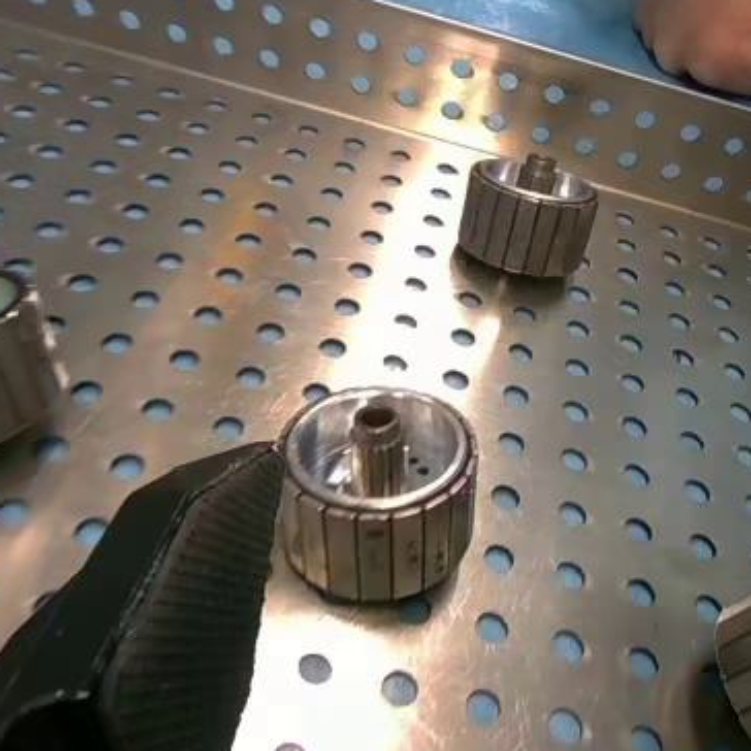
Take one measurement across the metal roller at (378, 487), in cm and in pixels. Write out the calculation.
Real size: about 4.0 cm
Endpoints: (378, 388), (378, 599)
Size in the image = 599 - 388 = 211 px
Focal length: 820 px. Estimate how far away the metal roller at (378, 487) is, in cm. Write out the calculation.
Depth = focal length * real size / size in the image = 820 * 4.0 / 211 = 15.5 cm
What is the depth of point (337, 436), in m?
0.15
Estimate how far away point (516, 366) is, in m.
0.21
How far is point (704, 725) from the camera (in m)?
0.15
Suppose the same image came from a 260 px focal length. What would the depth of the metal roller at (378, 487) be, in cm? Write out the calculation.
Depth = focal length * real size / size in the image = 260 * 4.0 / 211 = 4.9 cm
